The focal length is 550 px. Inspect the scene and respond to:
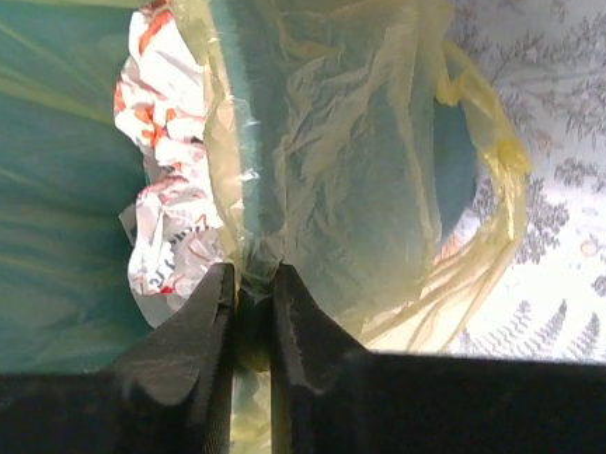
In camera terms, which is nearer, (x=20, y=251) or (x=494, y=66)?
(x=20, y=251)

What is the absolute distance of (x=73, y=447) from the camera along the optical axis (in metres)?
0.034

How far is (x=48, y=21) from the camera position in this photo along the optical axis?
0.760 ft

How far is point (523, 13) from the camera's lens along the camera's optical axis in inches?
14.01

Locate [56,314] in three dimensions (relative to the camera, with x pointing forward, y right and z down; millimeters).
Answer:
(266, -125, 45)

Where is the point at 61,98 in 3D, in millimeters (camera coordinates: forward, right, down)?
(257, -120, -64)

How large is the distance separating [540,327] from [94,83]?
0.990ft

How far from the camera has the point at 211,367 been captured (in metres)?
0.082

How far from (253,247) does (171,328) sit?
0.115ft

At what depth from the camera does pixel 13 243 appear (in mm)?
262

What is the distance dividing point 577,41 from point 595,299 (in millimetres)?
157

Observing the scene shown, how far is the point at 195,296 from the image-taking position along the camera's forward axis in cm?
11.4

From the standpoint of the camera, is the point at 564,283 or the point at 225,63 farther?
the point at 564,283

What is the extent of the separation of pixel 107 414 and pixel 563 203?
1.170ft

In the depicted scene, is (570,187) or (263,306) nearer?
(263,306)

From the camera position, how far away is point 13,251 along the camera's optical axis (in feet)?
0.861

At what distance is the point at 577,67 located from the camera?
0.344 metres

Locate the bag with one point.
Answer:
[344,100]
